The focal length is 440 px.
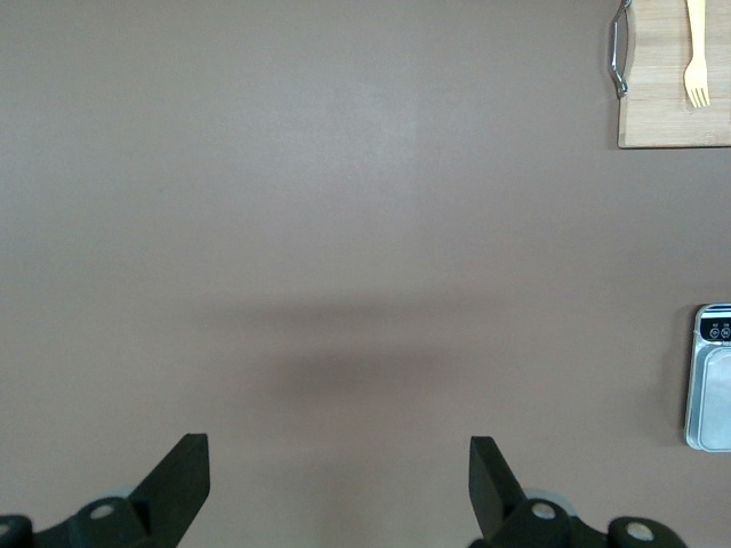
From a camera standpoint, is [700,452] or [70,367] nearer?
[70,367]

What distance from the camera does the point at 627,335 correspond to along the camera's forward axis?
590mm

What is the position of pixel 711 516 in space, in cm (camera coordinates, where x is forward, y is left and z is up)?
(63.6, -49.3, -34.3)

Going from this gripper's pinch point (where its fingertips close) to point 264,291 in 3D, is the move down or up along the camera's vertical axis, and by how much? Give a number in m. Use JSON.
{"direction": "up", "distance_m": 0.046}

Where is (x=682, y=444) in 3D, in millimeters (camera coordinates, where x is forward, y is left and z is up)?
(617, -441, -233)

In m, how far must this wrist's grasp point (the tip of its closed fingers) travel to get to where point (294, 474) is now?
0.504

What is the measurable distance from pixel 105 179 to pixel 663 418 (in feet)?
2.635

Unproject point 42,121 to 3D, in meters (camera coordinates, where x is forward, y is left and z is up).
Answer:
(0.531, 0.395, 0.191)

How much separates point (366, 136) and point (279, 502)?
511 mm

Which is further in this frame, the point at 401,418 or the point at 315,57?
the point at 401,418

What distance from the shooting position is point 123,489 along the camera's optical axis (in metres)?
0.607

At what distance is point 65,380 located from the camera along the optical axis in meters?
0.584

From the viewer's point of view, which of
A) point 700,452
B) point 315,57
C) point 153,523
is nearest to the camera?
point 153,523

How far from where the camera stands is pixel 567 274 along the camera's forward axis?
22.62 inches

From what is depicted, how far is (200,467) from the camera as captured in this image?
14.7 cm

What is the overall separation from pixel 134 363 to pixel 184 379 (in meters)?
0.069

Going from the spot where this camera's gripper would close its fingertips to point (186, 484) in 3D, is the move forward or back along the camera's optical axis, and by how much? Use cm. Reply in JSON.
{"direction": "back", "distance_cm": 3.1}

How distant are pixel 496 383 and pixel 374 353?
0.560ft

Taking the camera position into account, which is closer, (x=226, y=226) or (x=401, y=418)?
(x=226, y=226)

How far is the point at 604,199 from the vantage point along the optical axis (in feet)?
1.837

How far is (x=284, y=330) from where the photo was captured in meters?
0.579

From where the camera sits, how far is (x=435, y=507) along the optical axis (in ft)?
2.052

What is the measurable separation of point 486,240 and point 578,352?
20.0 cm

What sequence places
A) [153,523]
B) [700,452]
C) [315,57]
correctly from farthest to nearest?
1. [700,452]
2. [315,57]
3. [153,523]

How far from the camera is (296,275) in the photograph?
1.863 feet

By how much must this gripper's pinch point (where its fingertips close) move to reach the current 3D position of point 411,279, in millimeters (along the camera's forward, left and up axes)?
(407, -65, 62)

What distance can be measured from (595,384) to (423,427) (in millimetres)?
243
